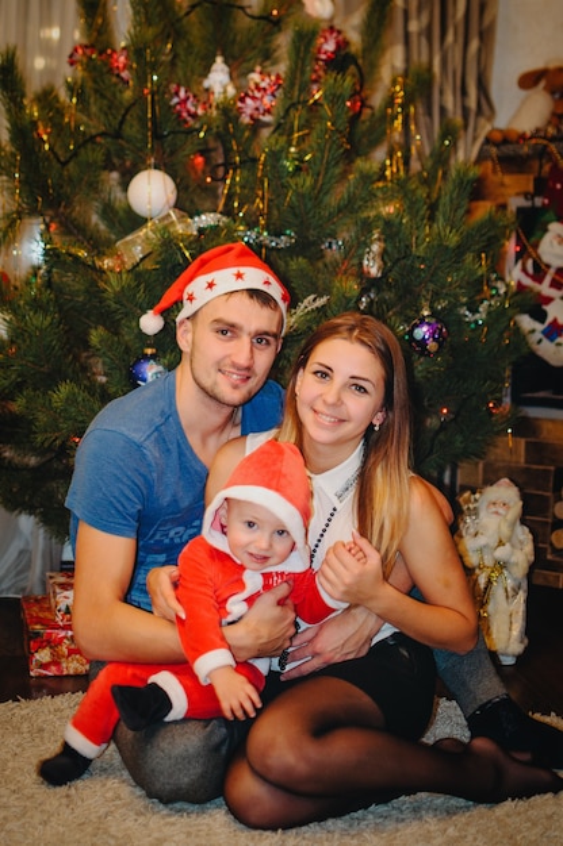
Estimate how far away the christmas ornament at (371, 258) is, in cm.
241.0
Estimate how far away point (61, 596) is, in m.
2.541
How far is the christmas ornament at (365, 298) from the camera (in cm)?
245.7
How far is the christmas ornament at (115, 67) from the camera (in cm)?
255.1
